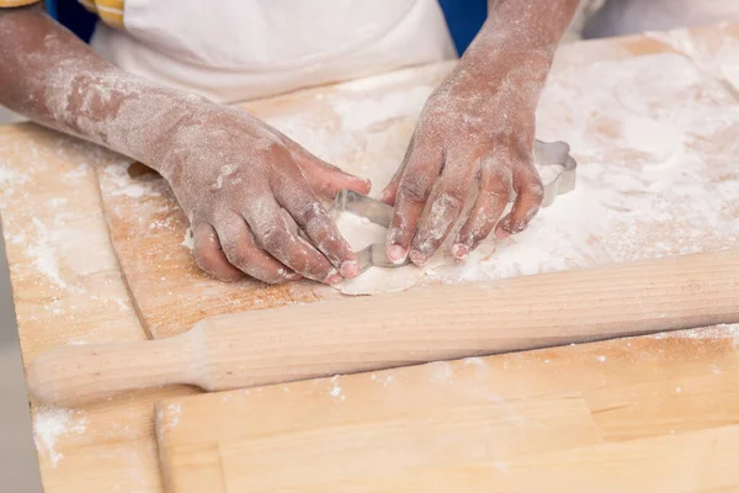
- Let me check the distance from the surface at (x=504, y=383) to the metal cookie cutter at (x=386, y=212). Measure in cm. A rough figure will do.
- ~20 cm
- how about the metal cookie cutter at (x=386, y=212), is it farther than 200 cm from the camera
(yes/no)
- no
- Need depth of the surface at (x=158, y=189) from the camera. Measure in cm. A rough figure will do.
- ~106 cm
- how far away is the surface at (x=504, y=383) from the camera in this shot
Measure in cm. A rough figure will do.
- ~87 cm
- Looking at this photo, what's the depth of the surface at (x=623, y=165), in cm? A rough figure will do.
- ~107 cm
